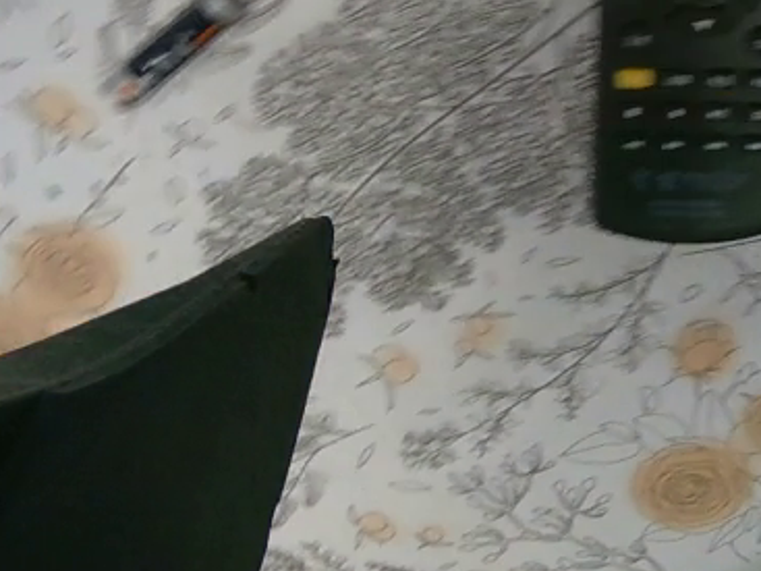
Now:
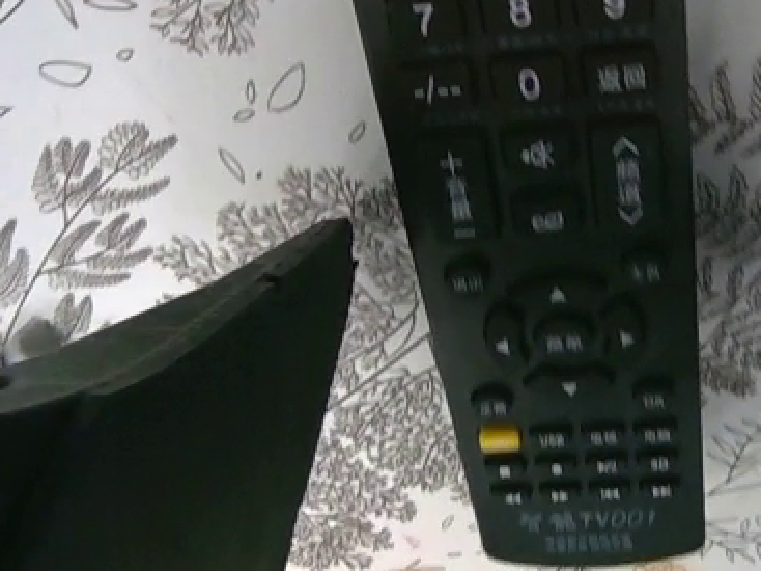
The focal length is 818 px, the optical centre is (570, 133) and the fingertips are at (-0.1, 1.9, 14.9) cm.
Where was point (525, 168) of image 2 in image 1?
out of view
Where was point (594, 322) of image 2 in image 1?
out of view
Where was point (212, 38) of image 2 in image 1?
out of view
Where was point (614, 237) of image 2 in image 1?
out of view
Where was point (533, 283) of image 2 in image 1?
out of view
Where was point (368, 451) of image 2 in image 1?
[476, 162]
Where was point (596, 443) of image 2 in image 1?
[710, 88]
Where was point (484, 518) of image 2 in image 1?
[600, 176]
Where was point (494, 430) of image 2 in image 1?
[630, 69]
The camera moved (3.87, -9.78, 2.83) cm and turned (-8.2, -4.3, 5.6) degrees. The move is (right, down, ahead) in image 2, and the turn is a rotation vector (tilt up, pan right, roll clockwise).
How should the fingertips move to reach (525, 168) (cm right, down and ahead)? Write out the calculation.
In image 1: out of view, so can't triangulate
Depth by eye: about 12.5 cm
Right of the camera = (x - centre x) * depth / focal length = (525 - 570) * 12.5 / 818 = -0.7 cm
Down from the camera = (y - centre y) * depth / focal length = (168 - 133) * 12.5 / 818 = 0.5 cm
From the fingertips = (right, down, depth) - fingertips = (-0.7, 0.5, 12.5) - (-0.1, 1.9, 14.9) = (-0.6, -1.4, -2.4) cm
Is that point where the fingertips would close? no
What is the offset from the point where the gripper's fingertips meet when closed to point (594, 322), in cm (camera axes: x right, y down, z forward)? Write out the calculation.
In image 1: out of view, so can't triangulate
Depth by eye: about 13.8 cm
Right of the camera = (x - centre x) * depth / focal length = (594 - 570) * 13.8 / 818 = 0.4 cm
Down from the camera = (y - centre y) * depth / focal length = (322 - 133) * 13.8 / 818 = 3.2 cm
From the fingertips = (right, down, depth) - fingertips = (0.4, 3.2, 13.8) - (-0.1, 1.9, 14.9) = (0.5, 1.3, -1.1) cm
Is that point where the fingertips would close? yes
